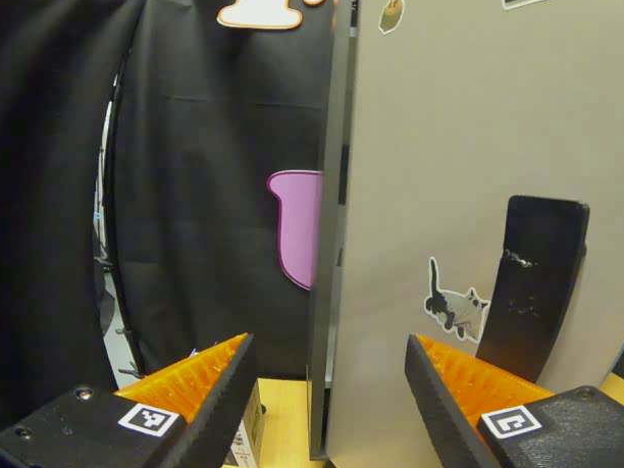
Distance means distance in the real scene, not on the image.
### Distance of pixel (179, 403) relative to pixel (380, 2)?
Around 0.332 m

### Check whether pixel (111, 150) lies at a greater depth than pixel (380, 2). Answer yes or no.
Yes

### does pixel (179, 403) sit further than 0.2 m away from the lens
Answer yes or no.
No

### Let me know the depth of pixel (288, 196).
Around 0.648 m

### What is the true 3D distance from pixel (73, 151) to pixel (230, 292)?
Around 0.462 m

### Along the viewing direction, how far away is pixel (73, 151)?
Around 0.464 m

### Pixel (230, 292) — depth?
Around 0.695 m

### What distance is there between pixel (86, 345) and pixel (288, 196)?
Around 0.574 m

